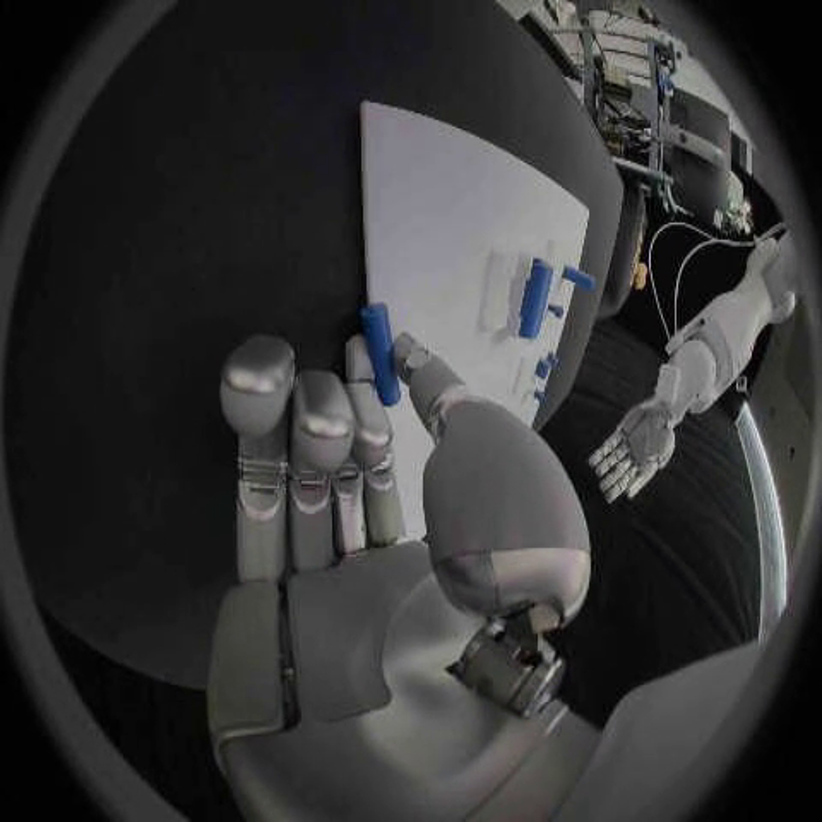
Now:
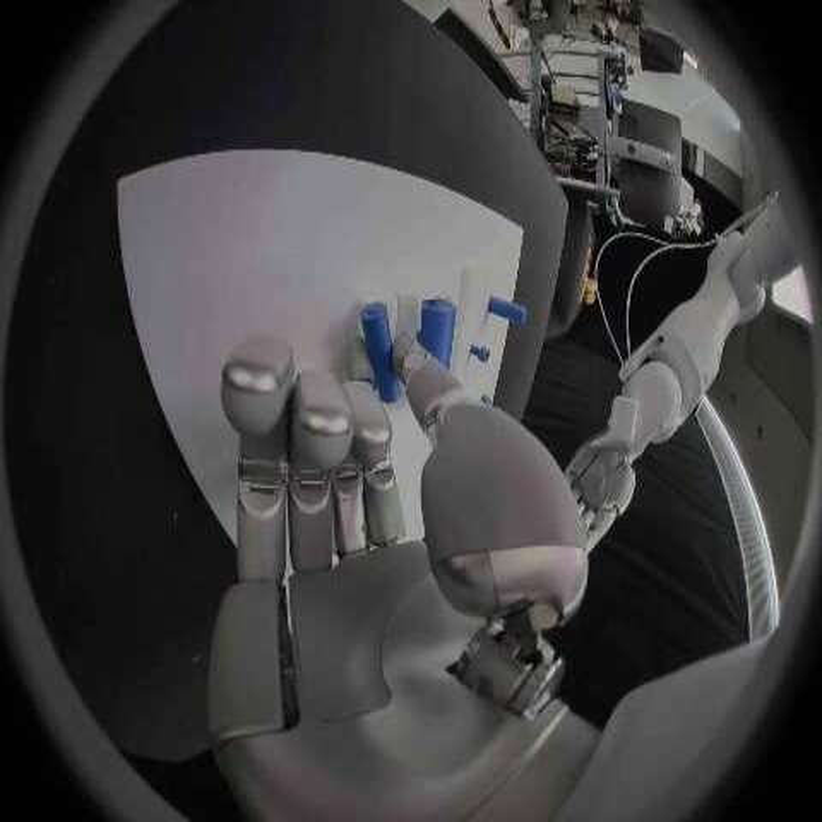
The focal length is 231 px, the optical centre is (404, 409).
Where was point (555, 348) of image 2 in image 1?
[604, 330]
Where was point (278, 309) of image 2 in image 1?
[449, 240]
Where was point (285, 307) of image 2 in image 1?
[453, 240]
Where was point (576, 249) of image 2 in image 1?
[630, 232]
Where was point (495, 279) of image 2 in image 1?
[567, 251]
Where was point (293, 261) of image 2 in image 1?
[462, 209]
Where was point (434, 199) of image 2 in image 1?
[536, 182]
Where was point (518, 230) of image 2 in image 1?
[584, 209]
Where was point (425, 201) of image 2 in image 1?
[532, 183]
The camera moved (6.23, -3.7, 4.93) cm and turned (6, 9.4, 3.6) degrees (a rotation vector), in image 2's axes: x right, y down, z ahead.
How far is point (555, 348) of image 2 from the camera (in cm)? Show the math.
Same point in image 1: (604, 330)
Lens distortion: too large to triangulate
Depth ≈ 226.9 cm
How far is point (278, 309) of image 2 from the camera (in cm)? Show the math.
Same point in image 1: (449, 240)
Lens distortion: too large to triangulate
Depth ≈ 9.8 cm
